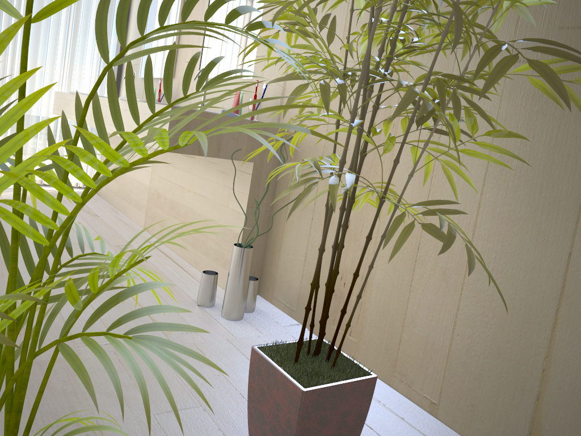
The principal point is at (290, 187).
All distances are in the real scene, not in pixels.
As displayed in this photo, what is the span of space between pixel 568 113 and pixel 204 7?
2.32 metres

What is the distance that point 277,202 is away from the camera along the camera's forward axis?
7.28 ft

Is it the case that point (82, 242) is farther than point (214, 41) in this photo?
No

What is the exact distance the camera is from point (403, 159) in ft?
5.39

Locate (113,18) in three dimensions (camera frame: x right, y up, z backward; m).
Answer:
(-1.43, 1.36, -4.04)

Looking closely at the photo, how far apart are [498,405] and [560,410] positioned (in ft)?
0.54

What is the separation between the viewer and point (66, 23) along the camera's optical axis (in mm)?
3879

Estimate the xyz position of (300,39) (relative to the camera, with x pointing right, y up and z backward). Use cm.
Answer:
(5, 64, -217)

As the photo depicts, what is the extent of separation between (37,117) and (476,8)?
3589mm

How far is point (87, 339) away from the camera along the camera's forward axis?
0.64 metres

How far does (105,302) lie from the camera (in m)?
0.69

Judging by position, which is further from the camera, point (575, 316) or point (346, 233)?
point (346, 233)

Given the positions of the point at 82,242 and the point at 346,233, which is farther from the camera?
the point at 346,233

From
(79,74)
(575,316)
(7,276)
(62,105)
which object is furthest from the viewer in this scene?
(79,74)

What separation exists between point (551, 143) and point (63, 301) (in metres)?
1.15

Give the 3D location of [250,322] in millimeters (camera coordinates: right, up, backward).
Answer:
(-156, -523, -1956)

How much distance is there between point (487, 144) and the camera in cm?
87

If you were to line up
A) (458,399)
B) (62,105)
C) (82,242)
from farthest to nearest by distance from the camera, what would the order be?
1. (62,105)
2. (458,399)
3. (82,242)

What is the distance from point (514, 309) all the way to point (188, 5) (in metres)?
1.09

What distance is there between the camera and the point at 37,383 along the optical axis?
4.28 feet

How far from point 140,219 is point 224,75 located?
2.58m

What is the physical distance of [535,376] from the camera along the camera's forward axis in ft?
4.08

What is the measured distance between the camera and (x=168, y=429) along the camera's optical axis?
47.4 inches
